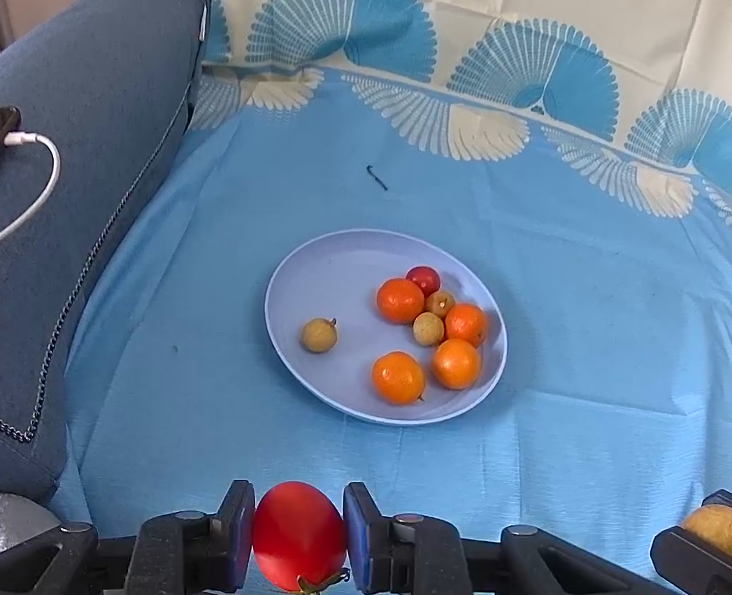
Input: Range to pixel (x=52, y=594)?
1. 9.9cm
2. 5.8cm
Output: 2. 5.8cm
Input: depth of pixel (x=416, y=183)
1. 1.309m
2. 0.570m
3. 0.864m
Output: 2. 0.570m
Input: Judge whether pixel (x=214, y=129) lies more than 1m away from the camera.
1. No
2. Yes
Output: 1. No
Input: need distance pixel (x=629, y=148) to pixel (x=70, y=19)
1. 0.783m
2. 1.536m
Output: 1. 0.783m
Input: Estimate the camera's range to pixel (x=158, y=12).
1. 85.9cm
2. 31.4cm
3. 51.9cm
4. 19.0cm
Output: 3. 51.9cm
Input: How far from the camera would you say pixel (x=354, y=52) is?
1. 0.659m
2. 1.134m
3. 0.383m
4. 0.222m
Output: 1. 0.659m
